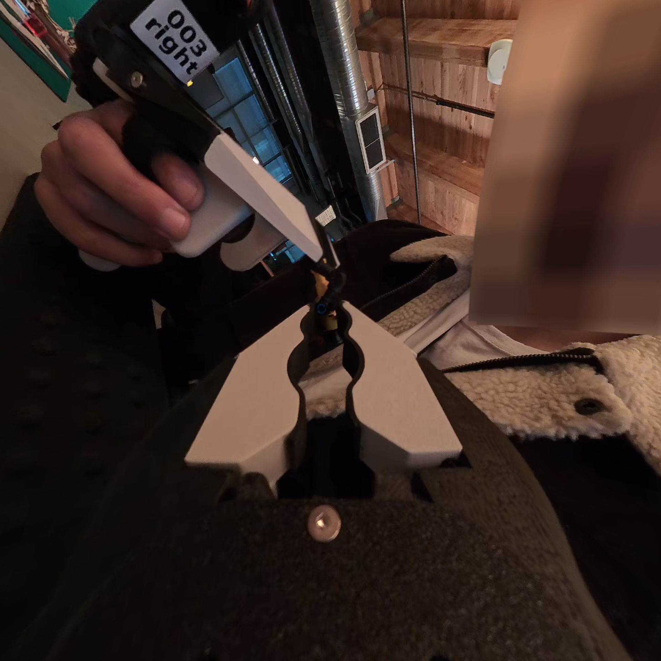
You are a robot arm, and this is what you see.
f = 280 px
So how far away from us is pixel (x=196, y=240) in this picture?
Answer:
13.8 centimetres.
So how far away from us is pixel (x=46, y=351) in this picture?
Answer:
14.6 centimetres.
So how far away from us is pixel (x=622, y=553) in this picture?
Answer:
15.5 centimetres.
So how far away from us is pixel (x=16, y=271) in this picture?
Answer:
16.6 centimetres.
